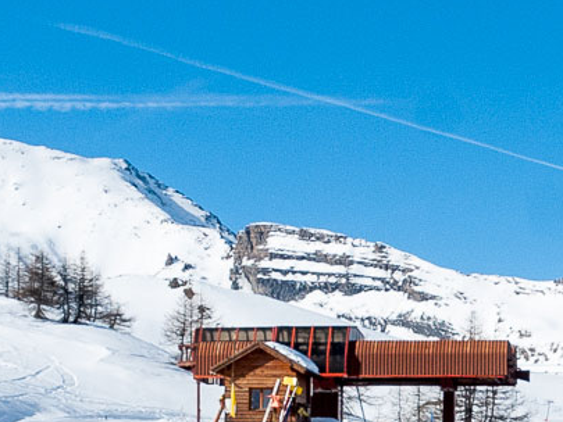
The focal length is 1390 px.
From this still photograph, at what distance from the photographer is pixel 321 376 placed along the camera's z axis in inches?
2138

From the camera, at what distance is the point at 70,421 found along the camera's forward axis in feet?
176

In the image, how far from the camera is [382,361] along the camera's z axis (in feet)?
185

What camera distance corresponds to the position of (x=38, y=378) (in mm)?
59762

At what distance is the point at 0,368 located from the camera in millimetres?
60128

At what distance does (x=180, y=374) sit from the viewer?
70.0 meters

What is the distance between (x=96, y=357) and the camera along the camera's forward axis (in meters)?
67.8
